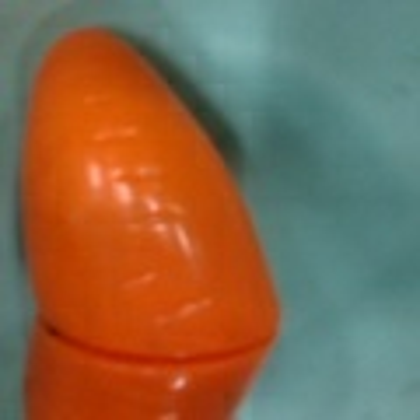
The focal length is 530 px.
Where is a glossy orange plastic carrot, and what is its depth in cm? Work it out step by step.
Location: (155, 292)
Opposite edges: (27, 228), (247, 221)
Size in the image = √((247 - 27)² + (228 - 221)²) = 220 px
Physical size ≈ 2.9 cm
Distance = focal length · physical size / size in the image = 530 · 2.9 / 220 = 7.0 cm
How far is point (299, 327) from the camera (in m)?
0.106
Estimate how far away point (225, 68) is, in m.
0.087
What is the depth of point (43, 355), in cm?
7.2
